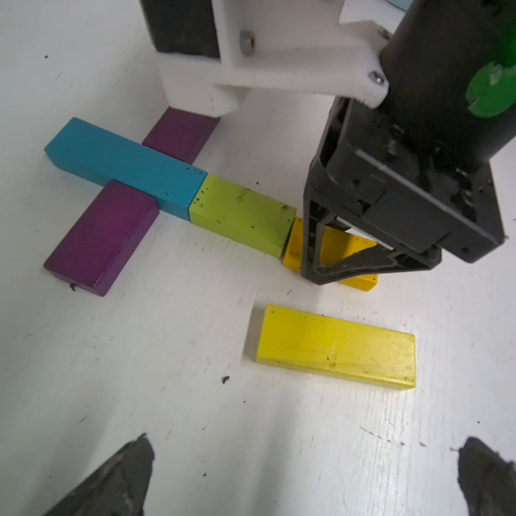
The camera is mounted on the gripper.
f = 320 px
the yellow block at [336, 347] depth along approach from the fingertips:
78 mm
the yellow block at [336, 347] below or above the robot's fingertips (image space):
Above
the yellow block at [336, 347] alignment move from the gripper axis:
Right by 18 mm, down by 24 mm
